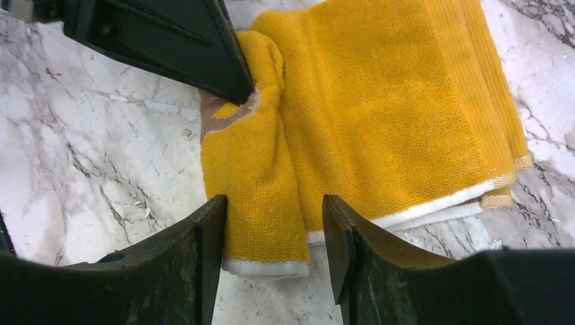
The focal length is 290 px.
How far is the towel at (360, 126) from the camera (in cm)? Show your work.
True span ≈ 16.8 cm
Edge pixels: (202, 161), (510, 94)
Span in the image = sqrt((510 - 202)^2 + (161 - 94)^2) = 315 px
Distance = focal length * true span / span in the image = 290 * 16.8 / 315 = 15.5 cm
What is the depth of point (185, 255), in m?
0.08
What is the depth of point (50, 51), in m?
0.21
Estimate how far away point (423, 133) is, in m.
0.16
